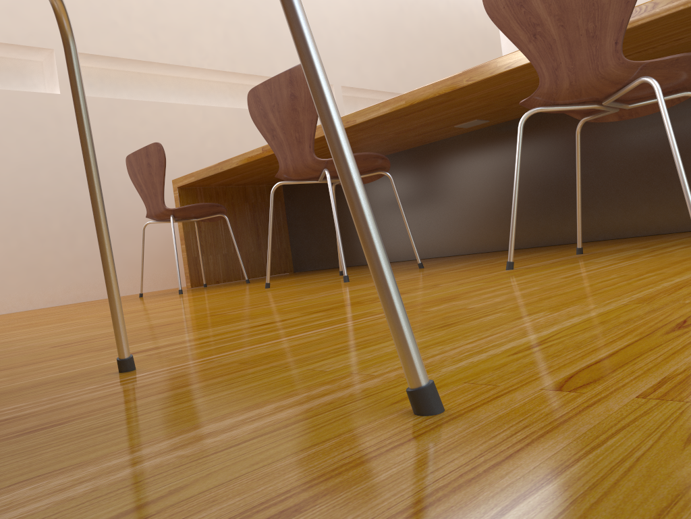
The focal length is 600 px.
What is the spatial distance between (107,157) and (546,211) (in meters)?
2.57

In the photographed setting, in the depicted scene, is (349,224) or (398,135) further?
(349,224)

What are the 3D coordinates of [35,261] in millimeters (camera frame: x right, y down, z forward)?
(-1708, 13, 3297)

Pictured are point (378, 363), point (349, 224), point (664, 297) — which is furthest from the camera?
point (349, 224)

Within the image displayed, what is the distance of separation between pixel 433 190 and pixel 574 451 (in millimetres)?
2727

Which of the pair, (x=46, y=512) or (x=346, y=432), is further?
(x=346, y=432)

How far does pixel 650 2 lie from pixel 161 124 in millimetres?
3096

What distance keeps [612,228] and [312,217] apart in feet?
5.83

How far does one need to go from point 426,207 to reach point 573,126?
0.82 m

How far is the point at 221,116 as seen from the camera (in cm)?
419

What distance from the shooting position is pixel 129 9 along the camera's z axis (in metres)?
3.79

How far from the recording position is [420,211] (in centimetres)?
300

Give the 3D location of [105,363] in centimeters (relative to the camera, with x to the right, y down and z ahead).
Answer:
(-29, 12, 71)

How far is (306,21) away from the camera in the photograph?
0.34 m

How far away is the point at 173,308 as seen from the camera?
5.41ft

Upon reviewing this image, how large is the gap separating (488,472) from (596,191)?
2.33 metres

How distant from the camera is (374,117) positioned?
218 cm

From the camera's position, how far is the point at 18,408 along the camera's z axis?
51 centimetres

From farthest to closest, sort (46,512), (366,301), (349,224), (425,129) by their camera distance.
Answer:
(349,224), (425,129), (366,301), (46,512)

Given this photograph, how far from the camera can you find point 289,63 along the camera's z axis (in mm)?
4655

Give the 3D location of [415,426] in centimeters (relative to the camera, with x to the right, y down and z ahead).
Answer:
(4, 9, 31)

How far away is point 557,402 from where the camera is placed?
1.06 feet

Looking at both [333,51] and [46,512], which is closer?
[46,512]
